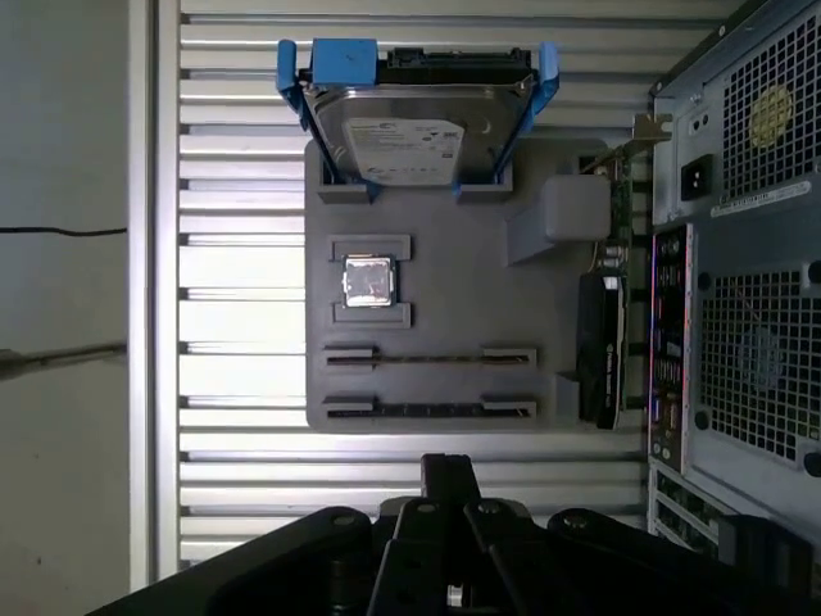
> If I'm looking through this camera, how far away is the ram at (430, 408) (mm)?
~356 mm
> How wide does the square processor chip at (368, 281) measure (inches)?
~1.4 in
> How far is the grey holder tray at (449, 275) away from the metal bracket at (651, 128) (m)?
~0.159 m
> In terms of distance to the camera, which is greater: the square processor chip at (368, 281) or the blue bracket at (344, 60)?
The square processor chip
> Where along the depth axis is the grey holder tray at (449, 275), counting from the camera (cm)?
~35.7 cm
